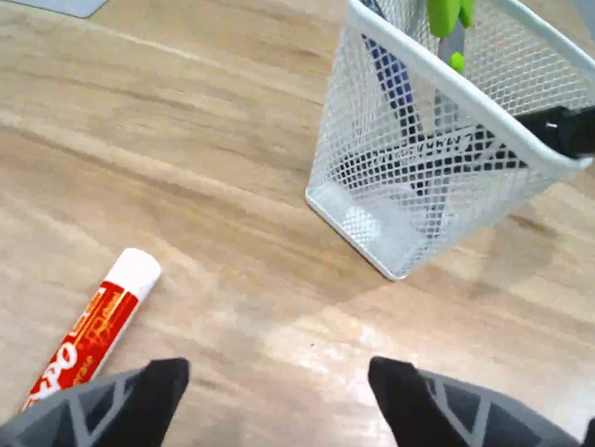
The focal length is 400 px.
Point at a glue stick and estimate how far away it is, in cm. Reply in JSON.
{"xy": [99, 331], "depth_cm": 14.6}
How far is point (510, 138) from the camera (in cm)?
10.6
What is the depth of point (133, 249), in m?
0.166
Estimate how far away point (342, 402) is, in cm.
17.1
